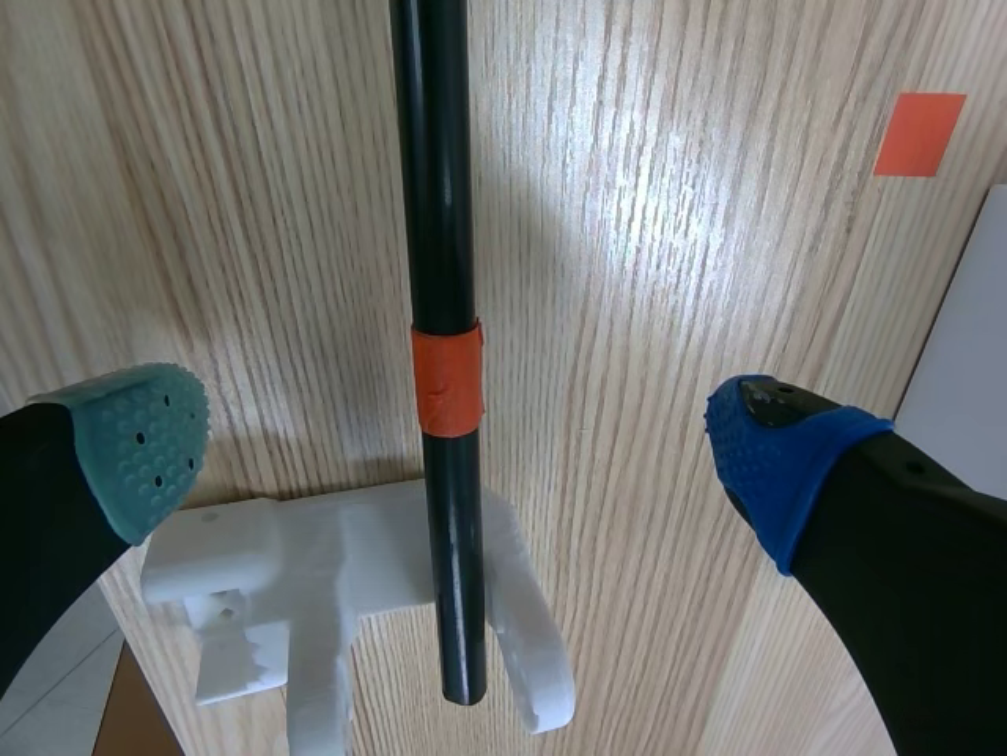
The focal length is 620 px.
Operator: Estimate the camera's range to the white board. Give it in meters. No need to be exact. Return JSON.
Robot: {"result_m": 0.18}
